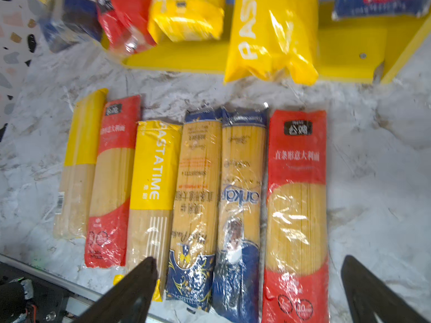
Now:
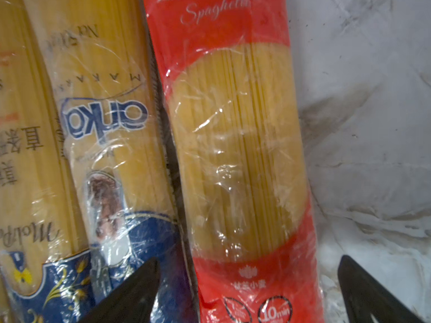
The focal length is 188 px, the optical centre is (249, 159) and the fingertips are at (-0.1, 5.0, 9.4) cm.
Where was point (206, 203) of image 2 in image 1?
[278, 243]
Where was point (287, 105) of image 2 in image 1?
[321, 209]
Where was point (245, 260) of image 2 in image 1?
[293, 276]
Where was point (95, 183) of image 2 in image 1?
[232, 223]
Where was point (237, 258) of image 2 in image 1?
[289, 275]
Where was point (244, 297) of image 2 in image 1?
[290, 296]
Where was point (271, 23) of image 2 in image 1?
[319, 177]
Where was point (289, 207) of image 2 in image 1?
[317, 256]
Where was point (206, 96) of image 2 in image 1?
[288, 198]
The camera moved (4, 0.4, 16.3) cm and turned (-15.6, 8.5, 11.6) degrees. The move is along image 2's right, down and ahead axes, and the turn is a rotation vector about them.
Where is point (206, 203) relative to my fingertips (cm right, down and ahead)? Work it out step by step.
Same point in image 1: (278, 243)
Lens distortion: small
With the camera's turn undone = (278, 243) rotated by (15.6, -8.5, -11.6) degrees = (259, 182)
Parallax in x = 259 - 206 = 53 px
Pixels from centre = 259 - 249 = 10 px
Depth = (focal length · move right - pixels from centre · move ahead) / parallax = (188 · 4 - 10 · 16.3) / 53 = (752 - 163) / 53 = 589 / 53 = 11.1 cm
Right of the camera ≈ -2.6 cm
Down from the camera ≈ 2.4 cm
From the fingertips = (right, down, depth) - fingertips = (-2.6, 2.4, 11.1) - (-0.1, 5.0, 9.4) = (-2.5, -2.6, 1.7) cm
Between the fingers? no
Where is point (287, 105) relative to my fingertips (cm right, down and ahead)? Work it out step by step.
Same point in image 1: (321, 209)
Lens distortion: small, but non-square pixels can throw off triangulation
Depth ≈ 10.7 cm
Right of the camera ≈ 2.1 cm
Down from the camera ≈ -2.9 cm
From the fingertips = (right, down, depth) - fingertips = (2.1, -2.9, 10.7) - (-0.1, 5.0, 9.4) = (2.2, -7.9, 1.3) cm
Between the fingers? no
